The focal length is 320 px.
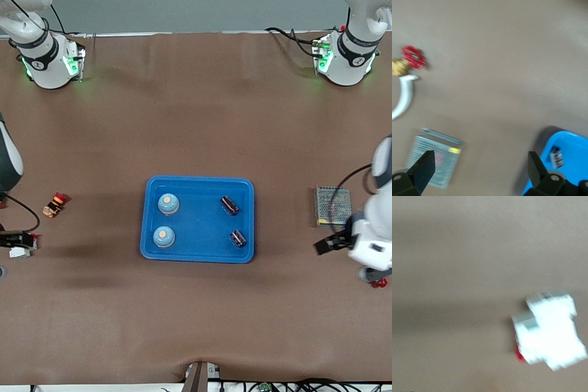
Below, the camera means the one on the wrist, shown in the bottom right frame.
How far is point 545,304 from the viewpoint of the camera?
0.33 metres

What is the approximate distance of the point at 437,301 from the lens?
35.8 cm

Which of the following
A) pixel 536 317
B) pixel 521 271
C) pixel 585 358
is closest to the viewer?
pixel 536 317

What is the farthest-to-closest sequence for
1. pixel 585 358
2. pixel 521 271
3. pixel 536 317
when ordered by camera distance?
pixel 585 358, pixel 521 271, pixel 536 317

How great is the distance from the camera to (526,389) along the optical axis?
1.271 feet

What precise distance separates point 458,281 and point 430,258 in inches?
1.52

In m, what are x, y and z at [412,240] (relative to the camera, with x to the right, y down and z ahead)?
(-0.080, -0.057, 0.342)

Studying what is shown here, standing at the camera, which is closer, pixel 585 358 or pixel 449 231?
pixel 449 231

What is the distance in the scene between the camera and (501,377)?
38.3cm

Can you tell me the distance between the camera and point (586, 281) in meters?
0.36

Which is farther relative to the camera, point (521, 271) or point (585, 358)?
point (585, 358)

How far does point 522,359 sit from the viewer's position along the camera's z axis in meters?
0.35

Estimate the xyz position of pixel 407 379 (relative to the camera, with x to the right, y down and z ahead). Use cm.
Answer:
(-9.3, 9.8, 37.9)

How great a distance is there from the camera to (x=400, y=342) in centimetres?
36.8

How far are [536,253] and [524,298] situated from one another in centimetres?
5.4

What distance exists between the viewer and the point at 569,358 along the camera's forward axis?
1.118ft

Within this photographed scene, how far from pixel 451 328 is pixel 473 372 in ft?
0.20

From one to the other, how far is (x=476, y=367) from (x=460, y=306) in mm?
75

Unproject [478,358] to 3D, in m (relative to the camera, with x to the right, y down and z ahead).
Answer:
(-0.012, 0.075, 0.375)

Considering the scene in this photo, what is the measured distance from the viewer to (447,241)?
343 mm

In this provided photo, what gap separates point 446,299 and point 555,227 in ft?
0.48

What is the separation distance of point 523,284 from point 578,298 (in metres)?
0.07
